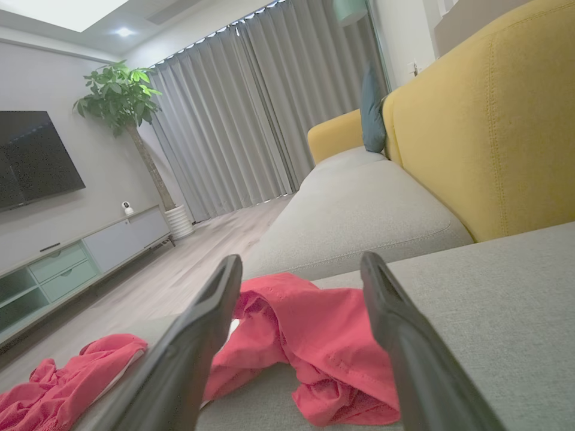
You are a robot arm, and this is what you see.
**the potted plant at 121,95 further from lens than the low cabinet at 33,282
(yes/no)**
yes

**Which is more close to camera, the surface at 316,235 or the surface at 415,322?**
surface at 415,322

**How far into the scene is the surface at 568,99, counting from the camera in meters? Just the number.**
0.422

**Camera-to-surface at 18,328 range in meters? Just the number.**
1.739

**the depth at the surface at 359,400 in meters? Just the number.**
0.217

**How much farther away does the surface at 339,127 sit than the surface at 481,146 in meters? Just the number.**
2.279

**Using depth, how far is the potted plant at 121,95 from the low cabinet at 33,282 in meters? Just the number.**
2.056

